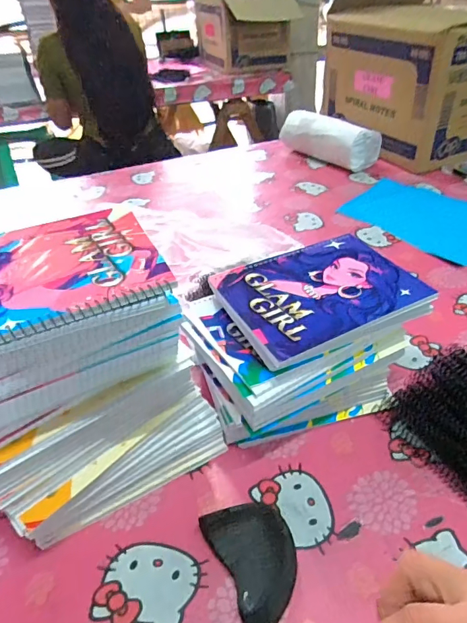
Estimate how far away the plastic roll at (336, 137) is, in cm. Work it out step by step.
Opposite edges: (283, 124), (378, 156)
Actual size: about 26.5 cm
Size in the image = sqrt((378 - 283)^2 + (156 - 124)^2) = 100 px
Focal length: about 440 px
Distance = focal length * actual size / size in the image = 440 * 26.5 / 100 = 116.6 cm
